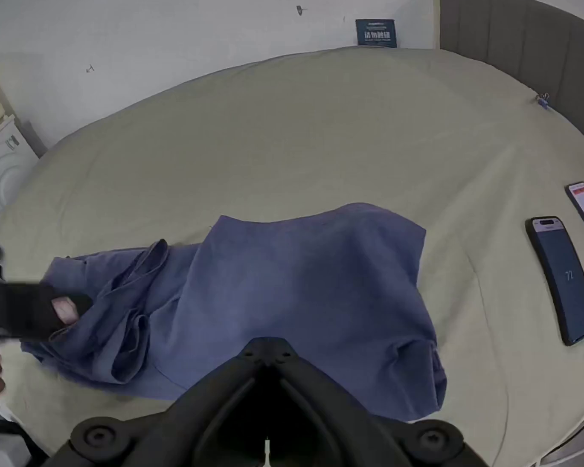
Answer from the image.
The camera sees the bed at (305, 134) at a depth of 0.34 metres.
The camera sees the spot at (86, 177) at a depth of 0.41 metres.
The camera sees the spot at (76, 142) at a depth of 0.70 metres.
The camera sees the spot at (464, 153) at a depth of 0.27 metres.
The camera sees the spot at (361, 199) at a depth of 0.25 metres.
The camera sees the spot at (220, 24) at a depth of 0.69 metres.
